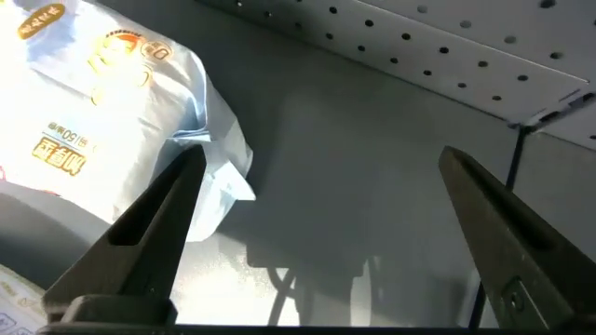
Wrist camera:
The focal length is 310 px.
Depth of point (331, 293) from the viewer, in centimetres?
19.6

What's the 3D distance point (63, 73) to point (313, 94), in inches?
6.1

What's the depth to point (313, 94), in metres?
0.230

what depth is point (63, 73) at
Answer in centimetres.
11.3

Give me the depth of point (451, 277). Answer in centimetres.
20.1

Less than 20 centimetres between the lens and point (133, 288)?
Yes

